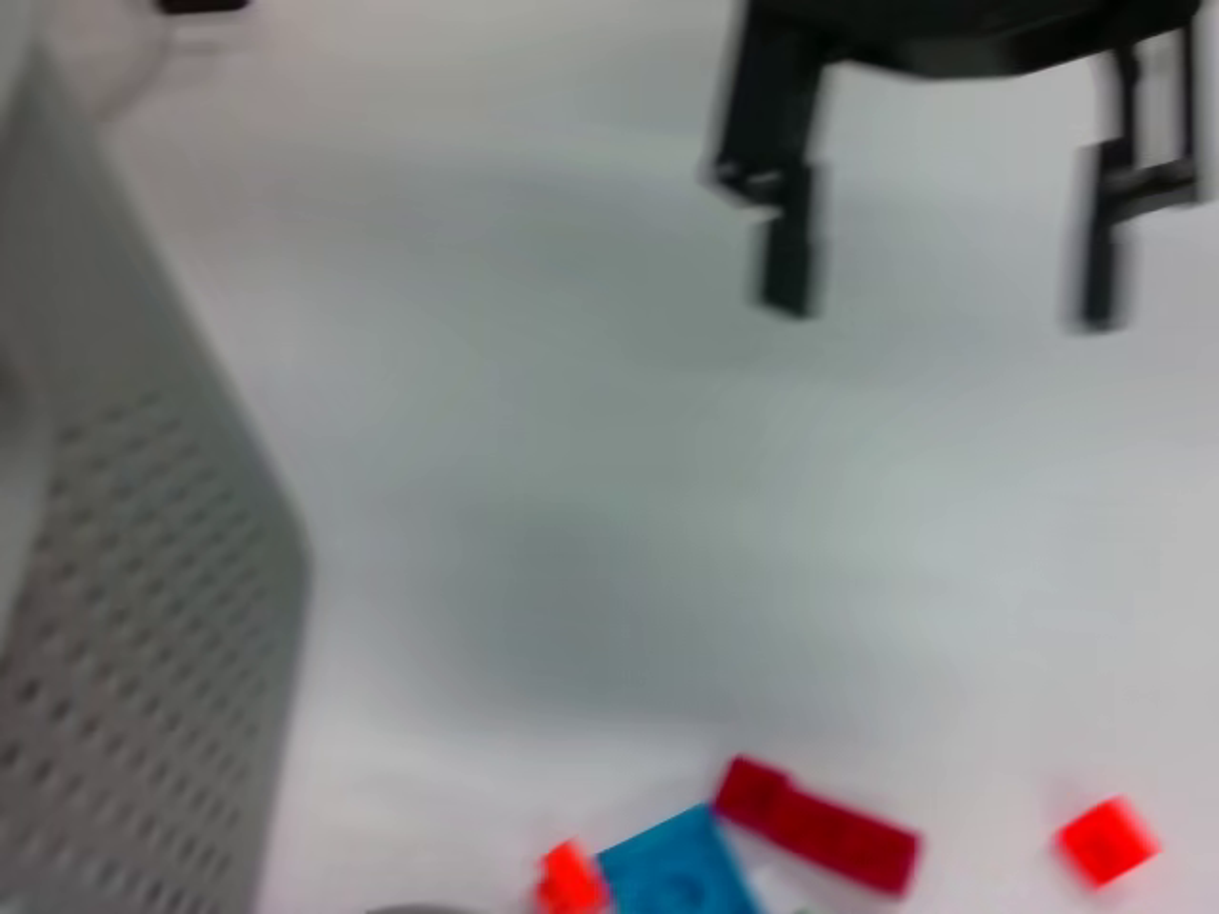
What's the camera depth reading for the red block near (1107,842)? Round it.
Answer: 11 inches
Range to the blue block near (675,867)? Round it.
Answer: 11 inches
